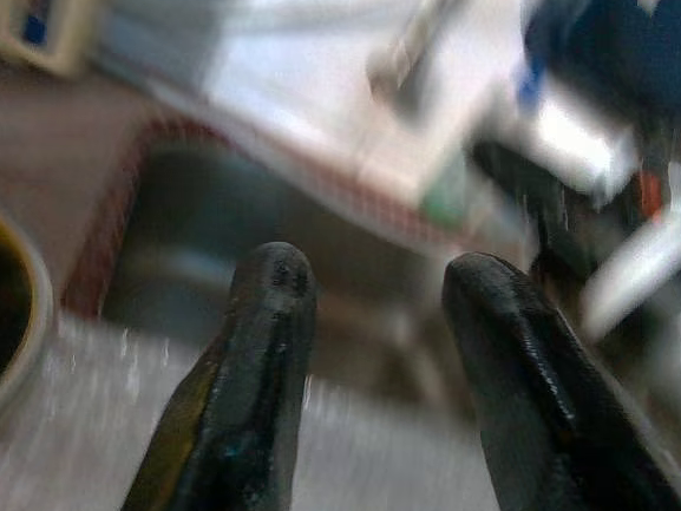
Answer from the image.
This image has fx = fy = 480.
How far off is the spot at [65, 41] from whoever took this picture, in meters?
Depth: 0.304 m.
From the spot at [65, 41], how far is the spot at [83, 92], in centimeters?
They're about 5.6 cm apart.
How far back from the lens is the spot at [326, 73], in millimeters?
I'd estimate 507 mm.
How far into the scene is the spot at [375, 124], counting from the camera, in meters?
Close to 0.552 m.
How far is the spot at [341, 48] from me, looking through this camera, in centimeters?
Looks like 49.5 cm.
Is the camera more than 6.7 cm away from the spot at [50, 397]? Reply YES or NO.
YES
